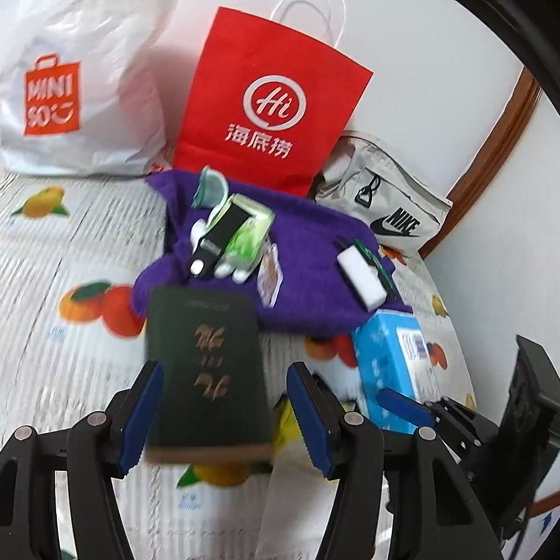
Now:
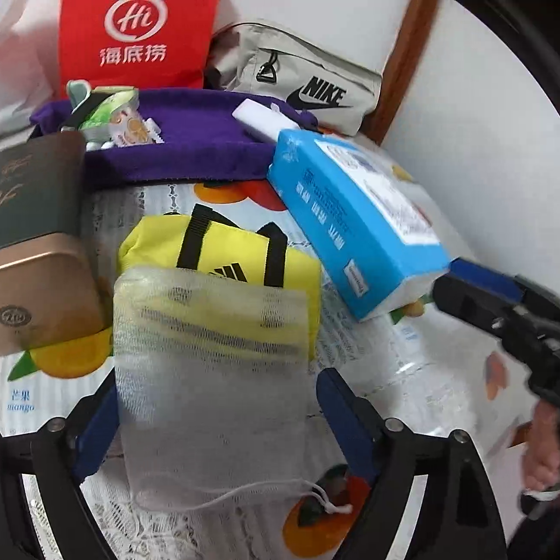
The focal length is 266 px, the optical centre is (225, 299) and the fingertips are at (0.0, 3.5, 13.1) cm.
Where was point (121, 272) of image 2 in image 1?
[284, 444]
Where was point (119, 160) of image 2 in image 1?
[266, 318]
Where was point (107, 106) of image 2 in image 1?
[249, 233]
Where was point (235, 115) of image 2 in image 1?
[339, 261]
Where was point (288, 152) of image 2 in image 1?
[376, 334]
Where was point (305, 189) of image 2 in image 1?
[378, 367]
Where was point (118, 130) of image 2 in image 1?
[255, 264]
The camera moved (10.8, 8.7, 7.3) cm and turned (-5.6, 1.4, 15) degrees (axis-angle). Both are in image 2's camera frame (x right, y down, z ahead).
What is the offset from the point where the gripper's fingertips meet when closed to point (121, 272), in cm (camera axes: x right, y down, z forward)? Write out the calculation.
Same point in image 1: (284, 444)
Lens distortion: too large to triangulate
Depth ~ 11.4 cm
Right of the camera ~ -4.7 cm
Down from the camera ~ -1.2 cm
From the fingertips = (right, down, depth) - fingertips = (-4.7, -1.2, 11.4) - (0.0, 3.5, 13.1) = (-4.7, -4.7, -1.7) cm
Between the fingers? no
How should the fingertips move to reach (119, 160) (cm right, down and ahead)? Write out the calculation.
Same point in image 1: (266, 318)
Lens distortion: too large to triangulate
Depth ~ 16.5 cm
Right of the camera ~ -7.8 cm
Down from the camera ~ -10.2 cm
From the fingertips = (right, down, depth) - fingertips = (-7.8, -10.2, 16.5) - (0.0, 3.5, 13.1) = (-7.8, -13.7, 3.4) cm
Between the fingers? no
